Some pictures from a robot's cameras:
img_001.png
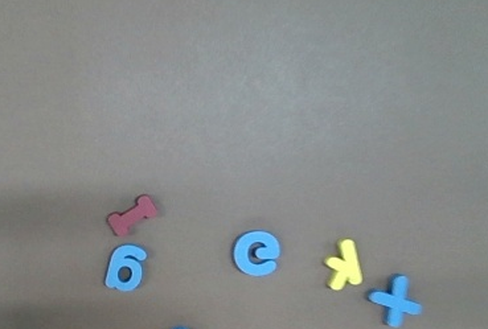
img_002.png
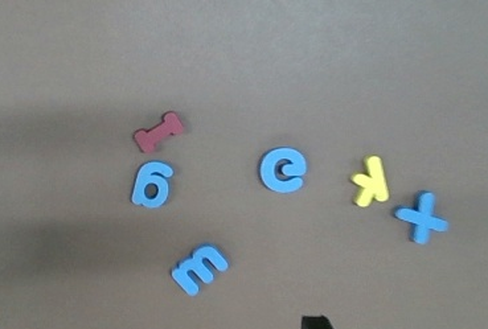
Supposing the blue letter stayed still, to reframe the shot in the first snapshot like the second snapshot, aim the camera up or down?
Down
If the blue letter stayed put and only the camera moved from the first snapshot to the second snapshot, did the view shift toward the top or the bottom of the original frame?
The bottom
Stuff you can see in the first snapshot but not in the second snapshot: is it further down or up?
Up
